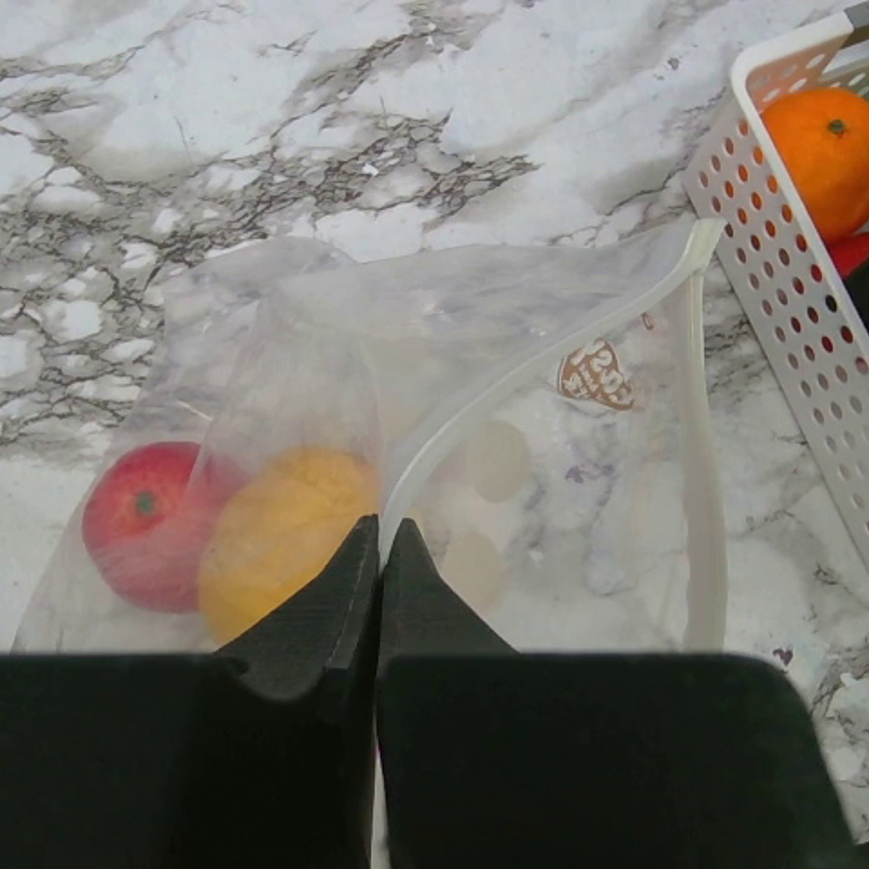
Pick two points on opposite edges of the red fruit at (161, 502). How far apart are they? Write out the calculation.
Actual span ≈ 6.9 cm
Endpoints: (125, 596), (185, 441)
Apparent span = √((185 − 125)² + (596 − 441)²) = 166 px
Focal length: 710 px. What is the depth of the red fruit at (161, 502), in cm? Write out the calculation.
Distance from the camera = focal length × actual span / apparent span = 710 × 6.9 / 166 = 29.5 cm
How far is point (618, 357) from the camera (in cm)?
36.9
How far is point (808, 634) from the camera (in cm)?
35.2
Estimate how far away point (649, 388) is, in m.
0.366
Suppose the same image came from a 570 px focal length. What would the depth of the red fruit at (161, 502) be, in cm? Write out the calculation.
Distance from the camera = focal length × actual span / apparent span = 570 × 6.9 / 166 = 23.7 cm
